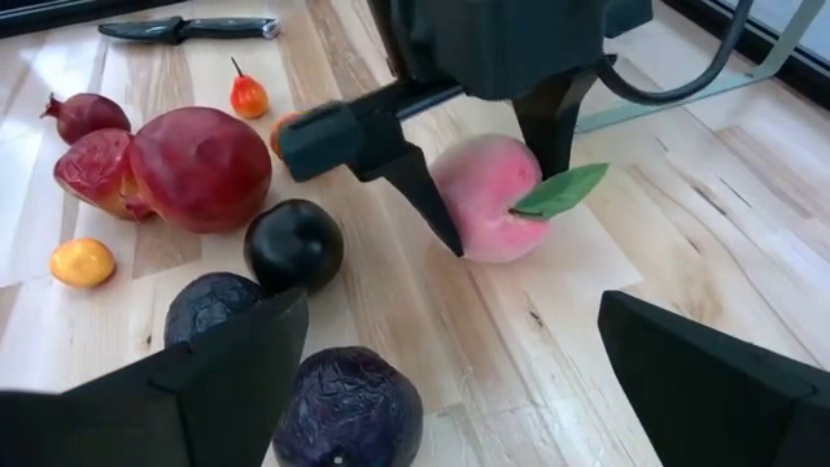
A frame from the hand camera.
please estimate depth for the peach near 486,199
[mm] -> 219 mm from the camera.
How far must I translate sideways so my jaws align with the peach near 486,199 in mm? -> It's 26 mm right.
